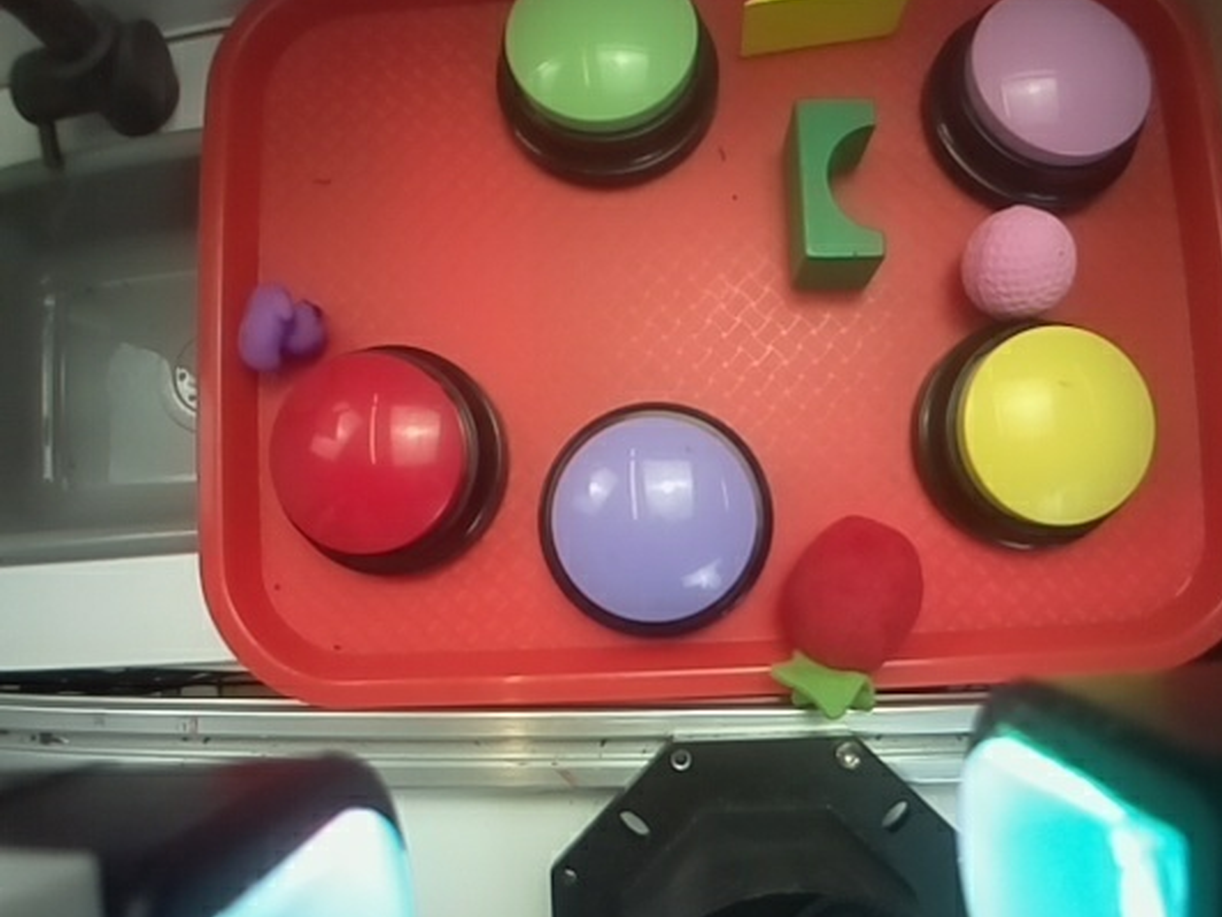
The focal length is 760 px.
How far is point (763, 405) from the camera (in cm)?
29.5
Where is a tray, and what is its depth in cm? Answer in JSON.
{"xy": [462, 265], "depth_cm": 29.7}
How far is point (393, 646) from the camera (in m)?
0.294
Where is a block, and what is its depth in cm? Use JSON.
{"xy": [834, 191], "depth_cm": 29.8}
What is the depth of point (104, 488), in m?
0.299
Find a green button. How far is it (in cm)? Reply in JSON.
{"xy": [602, 47], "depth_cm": 26.8}
